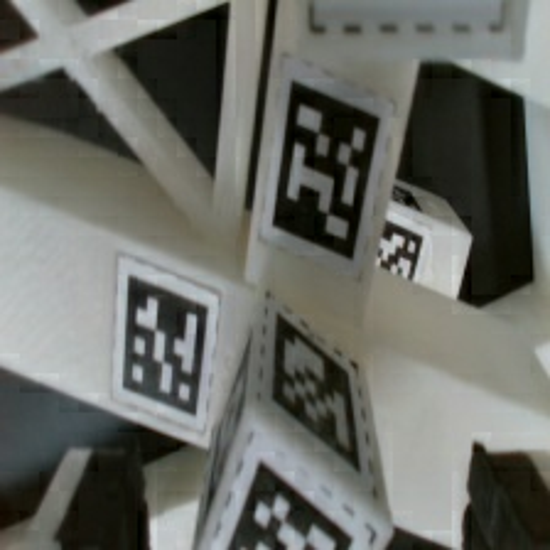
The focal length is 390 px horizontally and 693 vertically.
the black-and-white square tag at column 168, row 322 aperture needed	1.0 in
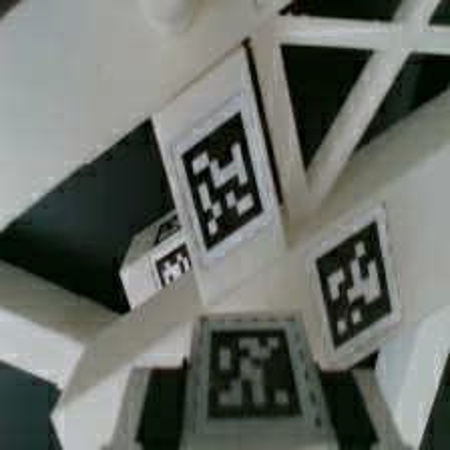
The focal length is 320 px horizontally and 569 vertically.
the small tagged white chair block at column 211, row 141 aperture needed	1.2 in
